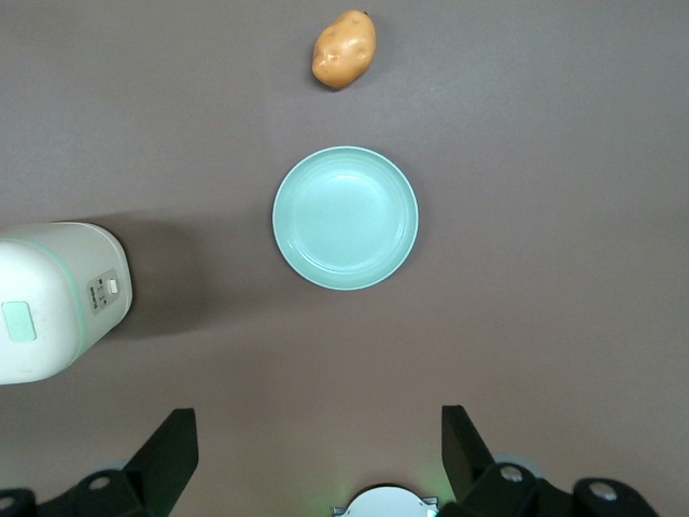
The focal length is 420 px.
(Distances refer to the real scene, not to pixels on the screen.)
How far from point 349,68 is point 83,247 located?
38.9cm

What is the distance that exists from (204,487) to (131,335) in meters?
0.297

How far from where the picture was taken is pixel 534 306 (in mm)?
629

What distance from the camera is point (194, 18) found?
1.706ft

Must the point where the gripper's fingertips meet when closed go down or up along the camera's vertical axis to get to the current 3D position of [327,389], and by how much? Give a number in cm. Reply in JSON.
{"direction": "down", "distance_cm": 15.4}

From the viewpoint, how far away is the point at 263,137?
0.559 meters

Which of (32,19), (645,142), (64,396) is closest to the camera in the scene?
(32,19)

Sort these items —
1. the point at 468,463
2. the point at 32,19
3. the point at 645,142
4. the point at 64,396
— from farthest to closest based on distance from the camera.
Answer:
the point at 64,396 → the point at 645,142 → the point at 32,19 → the point at 468,463

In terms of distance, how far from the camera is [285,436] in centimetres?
68.3

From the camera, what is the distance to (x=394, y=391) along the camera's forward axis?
664mm

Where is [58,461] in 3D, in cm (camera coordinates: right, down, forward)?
(-48.7, 33.9, 68.9)

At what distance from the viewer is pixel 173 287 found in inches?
24.12

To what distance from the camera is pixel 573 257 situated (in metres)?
0.610

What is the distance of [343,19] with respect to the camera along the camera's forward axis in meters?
0.486

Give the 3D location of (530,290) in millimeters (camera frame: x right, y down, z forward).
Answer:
(272, 47, 622)

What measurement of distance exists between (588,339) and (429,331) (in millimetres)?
253

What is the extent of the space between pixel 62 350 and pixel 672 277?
0.825m

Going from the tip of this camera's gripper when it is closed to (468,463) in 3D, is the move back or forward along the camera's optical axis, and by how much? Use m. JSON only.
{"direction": "back", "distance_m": 0.050}

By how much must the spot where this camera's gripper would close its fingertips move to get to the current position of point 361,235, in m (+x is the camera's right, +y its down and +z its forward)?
(0.026, -0.087, 0.431)

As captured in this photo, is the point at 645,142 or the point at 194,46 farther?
the point at 645,142

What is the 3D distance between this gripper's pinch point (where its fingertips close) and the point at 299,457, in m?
0.611

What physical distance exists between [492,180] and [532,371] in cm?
31.3

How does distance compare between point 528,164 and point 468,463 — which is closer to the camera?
point 468,463

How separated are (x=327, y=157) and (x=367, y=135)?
0.063m

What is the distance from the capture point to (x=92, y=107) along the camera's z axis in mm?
545

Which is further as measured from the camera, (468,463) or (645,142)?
(645,142)

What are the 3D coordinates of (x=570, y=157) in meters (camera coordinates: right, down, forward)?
(0.307, -0.141, 0.572)
